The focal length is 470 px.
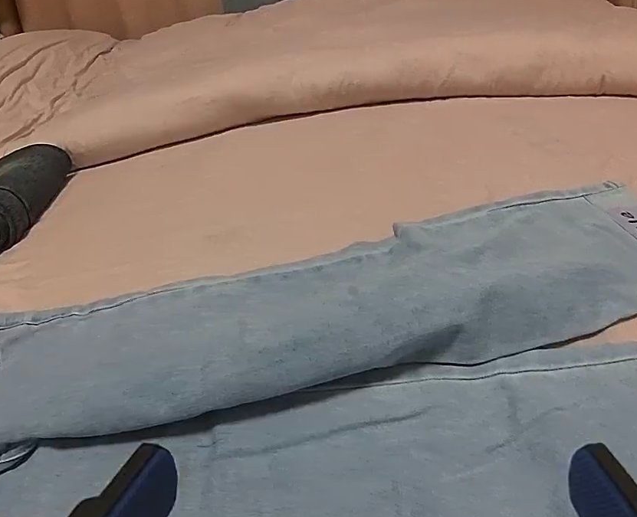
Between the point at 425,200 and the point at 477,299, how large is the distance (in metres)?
0.18

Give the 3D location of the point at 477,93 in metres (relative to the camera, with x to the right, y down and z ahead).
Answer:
(0.215, -0.236, 0.602)

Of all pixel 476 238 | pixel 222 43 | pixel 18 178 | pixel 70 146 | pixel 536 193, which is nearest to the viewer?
pixel 476 238

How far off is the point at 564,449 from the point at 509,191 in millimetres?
262

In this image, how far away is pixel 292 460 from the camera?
0.717ft

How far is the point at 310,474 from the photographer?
0.21 metres

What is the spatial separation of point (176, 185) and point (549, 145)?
0.43 metres

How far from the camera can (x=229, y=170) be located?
0.56 meters

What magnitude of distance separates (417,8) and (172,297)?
0.90 metres

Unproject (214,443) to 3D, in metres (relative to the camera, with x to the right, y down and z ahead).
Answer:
(-0.059, 0.098, 0.236)

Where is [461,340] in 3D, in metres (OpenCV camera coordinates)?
(0.075, 0.043, 0.236)

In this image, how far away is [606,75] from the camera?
54.9 centimetres

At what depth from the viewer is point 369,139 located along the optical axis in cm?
54.6

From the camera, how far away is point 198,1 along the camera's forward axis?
1.33 metres

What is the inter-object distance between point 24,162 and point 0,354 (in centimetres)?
39.9

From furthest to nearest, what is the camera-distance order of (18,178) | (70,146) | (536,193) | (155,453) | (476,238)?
(70,146) > (18,178) > (536,193) > (476,238) > (155,453)

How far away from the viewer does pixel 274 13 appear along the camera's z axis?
3.645 feet

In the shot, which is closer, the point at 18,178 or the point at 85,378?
the point at 85,378

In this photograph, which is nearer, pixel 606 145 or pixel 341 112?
pixel 606 145

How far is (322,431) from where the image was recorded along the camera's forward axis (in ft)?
0.75

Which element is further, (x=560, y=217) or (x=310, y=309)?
(x=560, y=217)

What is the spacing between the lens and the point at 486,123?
52.6cm

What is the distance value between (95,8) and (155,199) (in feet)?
4.19
